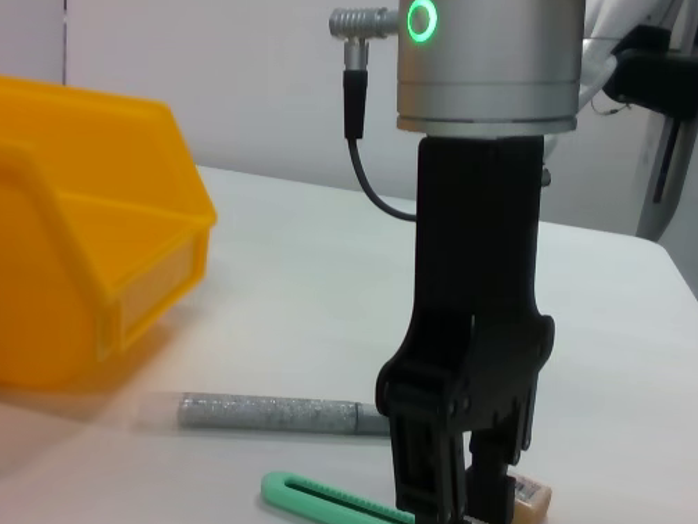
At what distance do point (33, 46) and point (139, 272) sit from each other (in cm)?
49.2

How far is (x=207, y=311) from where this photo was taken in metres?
0.51

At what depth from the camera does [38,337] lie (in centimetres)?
37.4

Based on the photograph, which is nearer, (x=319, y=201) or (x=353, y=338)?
(x=353, y=338)

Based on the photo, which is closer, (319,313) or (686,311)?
(319,313)

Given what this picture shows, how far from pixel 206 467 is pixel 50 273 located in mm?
106

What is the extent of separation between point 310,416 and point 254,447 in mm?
29

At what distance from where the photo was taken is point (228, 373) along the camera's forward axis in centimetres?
43.4

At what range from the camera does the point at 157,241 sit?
1.550 ft

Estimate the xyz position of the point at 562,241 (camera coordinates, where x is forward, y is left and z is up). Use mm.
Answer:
(733, -183, 17)

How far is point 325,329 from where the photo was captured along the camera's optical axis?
500mm

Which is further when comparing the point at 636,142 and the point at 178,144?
the point at 636,142

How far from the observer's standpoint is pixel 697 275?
2044mm

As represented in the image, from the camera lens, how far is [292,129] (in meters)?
0.85

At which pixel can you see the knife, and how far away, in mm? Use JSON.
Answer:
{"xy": [326, 502], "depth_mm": 326}

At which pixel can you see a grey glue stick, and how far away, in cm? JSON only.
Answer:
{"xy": [278, 412], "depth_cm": 38.1}

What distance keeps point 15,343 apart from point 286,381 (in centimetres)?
13.2

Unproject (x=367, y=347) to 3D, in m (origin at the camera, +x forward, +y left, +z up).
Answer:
(0.484, -0.010, -0.049)

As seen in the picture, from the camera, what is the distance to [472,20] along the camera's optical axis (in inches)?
9.55
